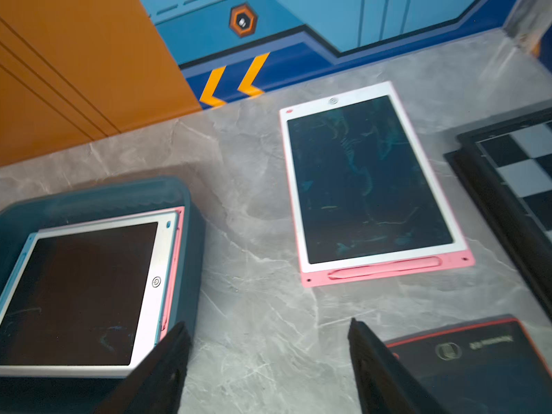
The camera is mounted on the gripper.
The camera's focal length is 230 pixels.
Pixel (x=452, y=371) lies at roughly 23 centimeters from the camera.
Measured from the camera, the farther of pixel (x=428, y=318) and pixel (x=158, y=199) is pixel (x=158, y=199).
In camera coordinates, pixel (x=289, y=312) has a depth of 28 centimeters.
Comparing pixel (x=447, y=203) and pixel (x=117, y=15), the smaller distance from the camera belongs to pixel (x=447, y=203).
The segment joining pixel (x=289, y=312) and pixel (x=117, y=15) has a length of 46 centimeters.
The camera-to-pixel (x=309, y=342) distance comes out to 26 centimeters.
